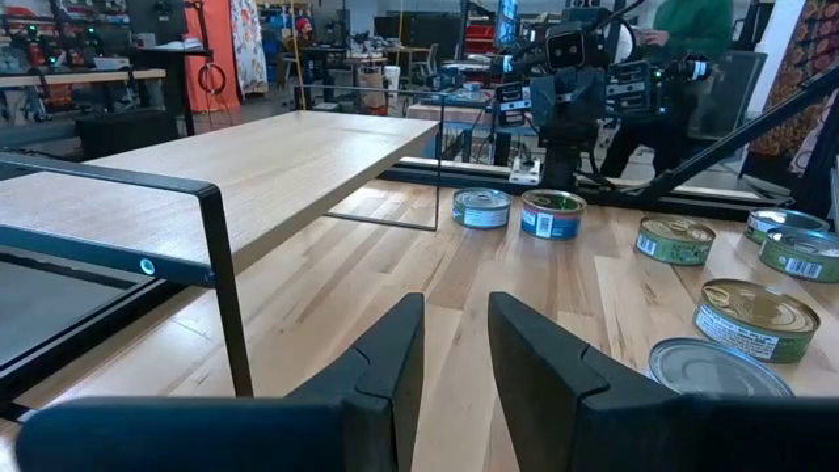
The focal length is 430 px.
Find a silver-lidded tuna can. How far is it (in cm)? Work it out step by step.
Pixel: (481, 203)
Edges: (452, 209), (509, 209)
Size in the image = 509 - 452 = 57 px
Physical size ~ 7.9 cm
Distance = focal length * physical size / size in the image = 430 * 7.9 / 57 = 59.6 cm
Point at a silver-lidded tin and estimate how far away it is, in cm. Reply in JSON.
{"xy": [770, 218], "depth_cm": 57.0}
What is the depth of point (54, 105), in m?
3.020
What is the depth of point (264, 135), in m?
0.426
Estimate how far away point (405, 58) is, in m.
4.240
